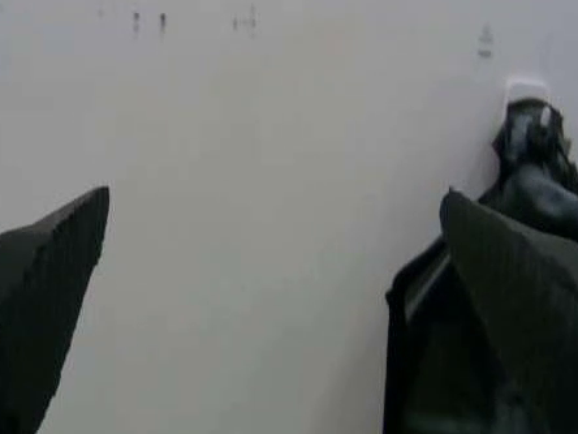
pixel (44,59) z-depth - 449 mm.
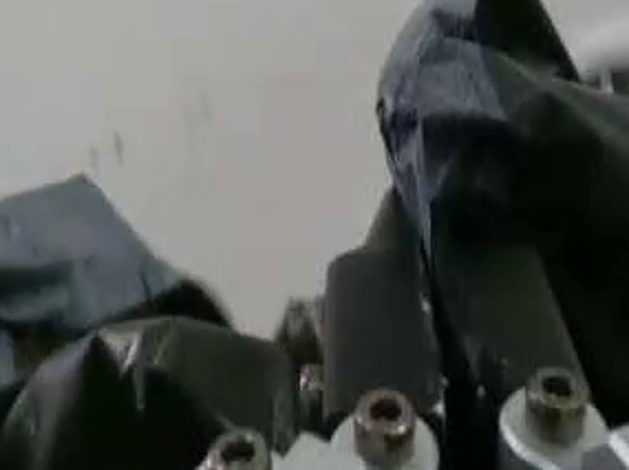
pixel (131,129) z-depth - 643 mm.
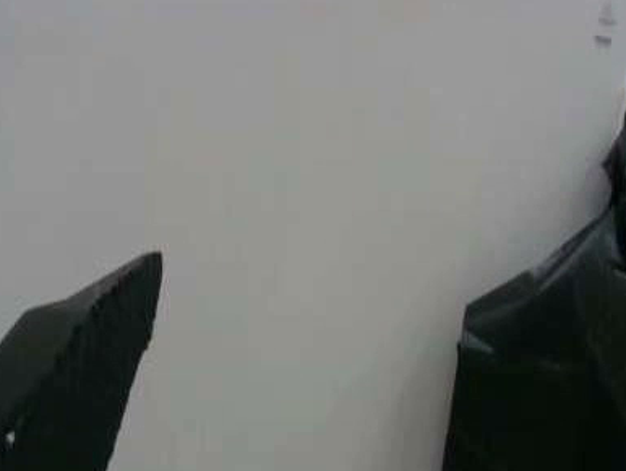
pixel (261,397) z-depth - 472 mm.
